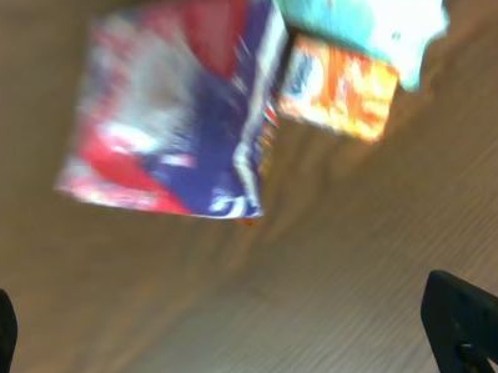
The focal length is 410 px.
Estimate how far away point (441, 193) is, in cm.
30.5
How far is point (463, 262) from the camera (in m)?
0.297
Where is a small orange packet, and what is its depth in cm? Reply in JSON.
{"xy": [340, 84], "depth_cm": 30.0}
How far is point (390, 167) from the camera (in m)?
0.312
